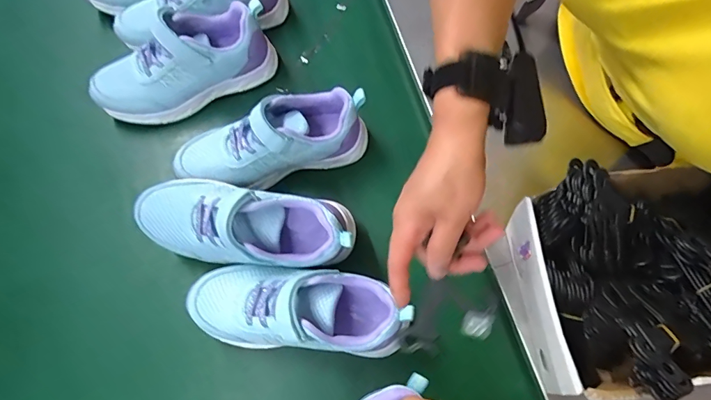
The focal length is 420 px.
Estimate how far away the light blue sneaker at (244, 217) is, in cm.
40.8
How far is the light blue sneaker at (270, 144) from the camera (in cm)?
46.5
